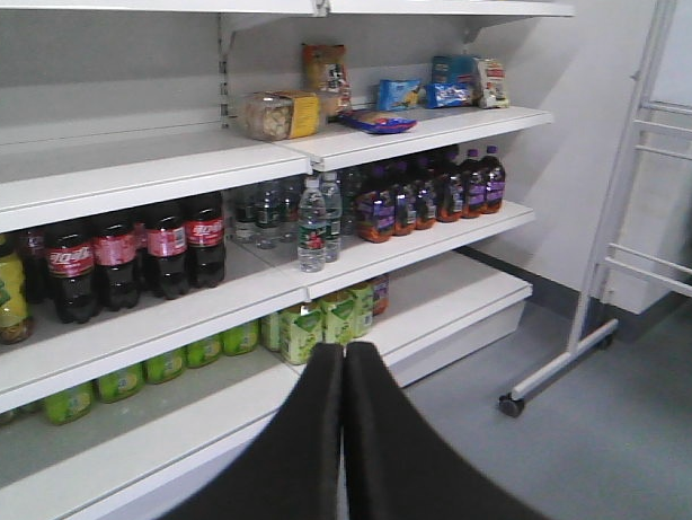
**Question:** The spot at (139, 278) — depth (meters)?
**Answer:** It's about 1.133 m away.

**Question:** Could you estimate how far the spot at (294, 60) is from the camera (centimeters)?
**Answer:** I'd estimate 140.3 cm.

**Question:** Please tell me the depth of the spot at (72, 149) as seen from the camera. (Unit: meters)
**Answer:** Estimated at 1.096 m.

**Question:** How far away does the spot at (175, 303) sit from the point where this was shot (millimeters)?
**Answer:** It's about 1150 mm away.

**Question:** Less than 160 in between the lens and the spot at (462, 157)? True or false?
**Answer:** true

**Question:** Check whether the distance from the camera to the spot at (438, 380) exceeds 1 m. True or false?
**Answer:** true

